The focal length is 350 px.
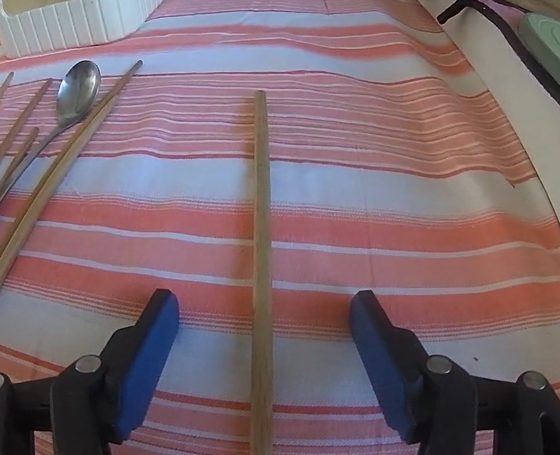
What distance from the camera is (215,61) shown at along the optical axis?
21.5 centimetres

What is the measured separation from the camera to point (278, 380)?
0.11 m

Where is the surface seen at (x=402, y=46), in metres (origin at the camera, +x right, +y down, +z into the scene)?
(0.093, -0.133, 0.224)

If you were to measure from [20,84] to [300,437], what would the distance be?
0.30 meters

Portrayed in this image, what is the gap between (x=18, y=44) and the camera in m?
0.23

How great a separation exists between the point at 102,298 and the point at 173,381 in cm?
4.3

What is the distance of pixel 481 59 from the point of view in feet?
0.65

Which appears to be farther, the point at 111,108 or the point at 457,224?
the point at 111,108

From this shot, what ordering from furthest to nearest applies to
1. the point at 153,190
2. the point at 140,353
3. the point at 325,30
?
the point at 325,30
the point at 153,190
the point at 140,353

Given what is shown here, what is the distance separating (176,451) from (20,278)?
3.83 inches

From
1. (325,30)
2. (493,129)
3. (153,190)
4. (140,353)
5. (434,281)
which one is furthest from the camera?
(325,30)

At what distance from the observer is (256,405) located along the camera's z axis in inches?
3.99

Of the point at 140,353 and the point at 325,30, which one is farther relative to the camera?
the point at 325,30

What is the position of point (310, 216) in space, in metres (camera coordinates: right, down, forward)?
(0.013, -0.005, 0.145)

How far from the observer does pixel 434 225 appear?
14.2cm

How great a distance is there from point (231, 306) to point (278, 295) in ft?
0.06

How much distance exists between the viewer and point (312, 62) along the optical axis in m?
0.21

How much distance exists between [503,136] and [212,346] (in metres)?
0.19

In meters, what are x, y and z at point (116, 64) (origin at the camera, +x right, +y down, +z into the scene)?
(-0.120, -0.118, 0.214)

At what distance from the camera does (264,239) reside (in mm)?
137

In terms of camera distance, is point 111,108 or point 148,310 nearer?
point 148,310

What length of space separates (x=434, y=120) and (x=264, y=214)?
0.12 m

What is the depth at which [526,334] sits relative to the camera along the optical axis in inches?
4.25
